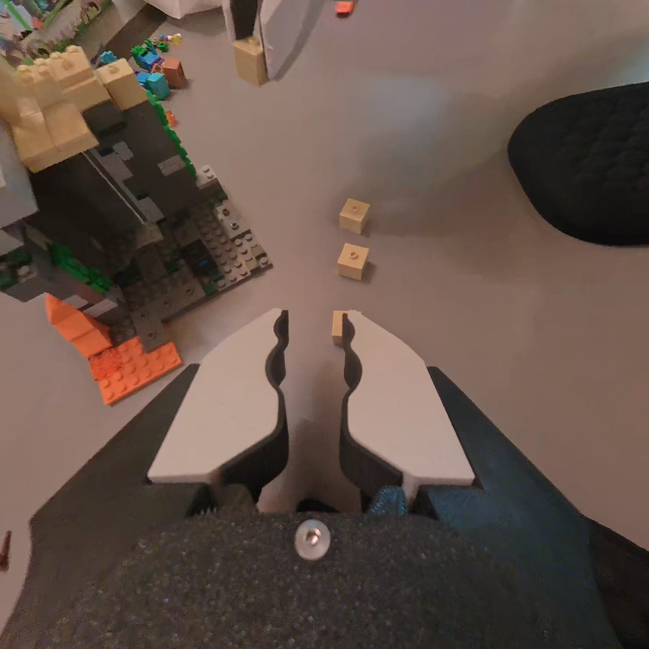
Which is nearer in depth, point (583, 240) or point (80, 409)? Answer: point (80, 409)
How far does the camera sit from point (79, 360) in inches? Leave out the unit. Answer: 7.3
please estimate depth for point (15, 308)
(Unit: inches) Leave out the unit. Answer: 8.0
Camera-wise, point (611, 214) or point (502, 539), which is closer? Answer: point (502, 539)
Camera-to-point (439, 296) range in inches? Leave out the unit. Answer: 7.4
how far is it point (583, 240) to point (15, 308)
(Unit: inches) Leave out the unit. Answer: 15.2
